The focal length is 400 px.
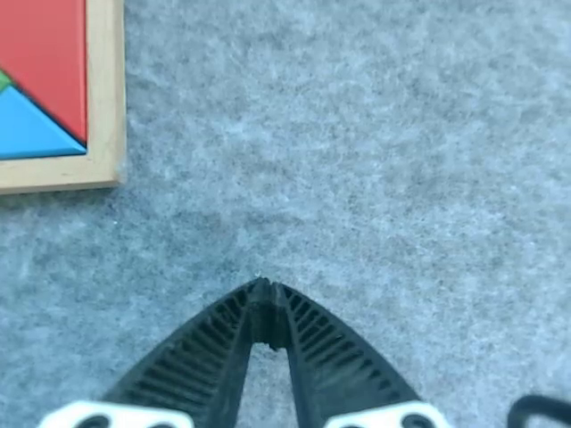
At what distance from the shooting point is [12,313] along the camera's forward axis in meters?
0.128

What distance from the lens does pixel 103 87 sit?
131 millimetres

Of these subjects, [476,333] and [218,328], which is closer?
[218,328]

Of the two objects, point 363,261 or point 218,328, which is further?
point 363,261

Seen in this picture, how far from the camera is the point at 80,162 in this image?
0.127 meters

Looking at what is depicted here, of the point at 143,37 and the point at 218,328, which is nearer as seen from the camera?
the point at 218,328

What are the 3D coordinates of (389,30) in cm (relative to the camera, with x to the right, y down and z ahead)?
(3.3, -6.5, 14.4)

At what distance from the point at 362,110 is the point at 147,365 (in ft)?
0.335

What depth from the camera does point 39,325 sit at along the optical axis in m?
0.127

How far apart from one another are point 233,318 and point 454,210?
3.17 inches

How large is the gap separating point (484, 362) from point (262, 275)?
7.6 cm

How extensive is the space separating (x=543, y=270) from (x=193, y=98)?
0.427 feet

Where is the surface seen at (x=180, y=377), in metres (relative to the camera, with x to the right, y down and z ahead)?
(-0.024, 0.034, 0.085)

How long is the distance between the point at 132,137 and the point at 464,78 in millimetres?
116

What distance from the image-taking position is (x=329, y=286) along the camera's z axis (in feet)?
0.429

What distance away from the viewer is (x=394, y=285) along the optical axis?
0.131m

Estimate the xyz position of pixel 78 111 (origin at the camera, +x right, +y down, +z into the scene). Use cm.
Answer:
(-6.9, -3.3, 12.9)

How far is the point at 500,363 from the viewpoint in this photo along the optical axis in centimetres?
12.9

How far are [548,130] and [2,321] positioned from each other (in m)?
0.191

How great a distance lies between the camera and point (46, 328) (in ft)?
0.417

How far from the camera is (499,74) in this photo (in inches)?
5.58
